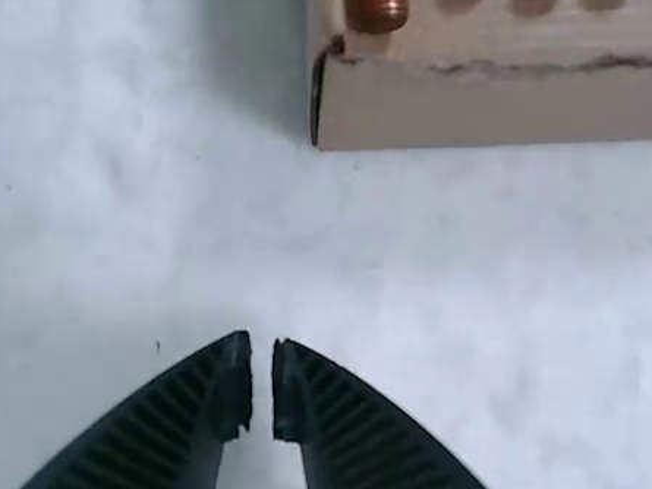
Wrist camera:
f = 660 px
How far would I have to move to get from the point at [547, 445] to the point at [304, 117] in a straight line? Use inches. 4 in.
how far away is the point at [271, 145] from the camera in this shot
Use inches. 6 in.
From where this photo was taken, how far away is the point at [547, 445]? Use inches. 6 in.
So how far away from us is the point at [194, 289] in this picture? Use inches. 6 in.
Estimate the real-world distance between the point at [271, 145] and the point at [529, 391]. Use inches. 3 in.
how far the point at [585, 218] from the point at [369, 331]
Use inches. 2 in.
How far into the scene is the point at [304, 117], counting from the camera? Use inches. 6 in.
